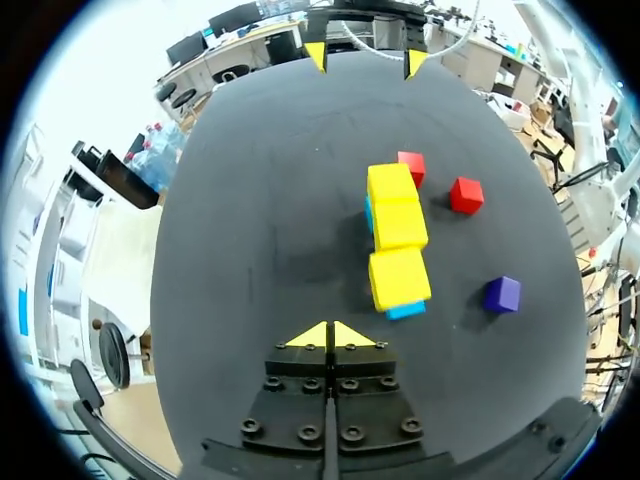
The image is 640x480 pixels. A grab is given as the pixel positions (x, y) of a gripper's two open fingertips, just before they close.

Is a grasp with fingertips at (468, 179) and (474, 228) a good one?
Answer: Yes

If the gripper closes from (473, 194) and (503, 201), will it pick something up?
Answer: No

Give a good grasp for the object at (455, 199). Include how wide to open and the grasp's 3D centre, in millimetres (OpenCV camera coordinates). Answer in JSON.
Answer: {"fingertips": [[441, 204], [485, 212]], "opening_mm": 62, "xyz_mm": [158, -42, 208]}

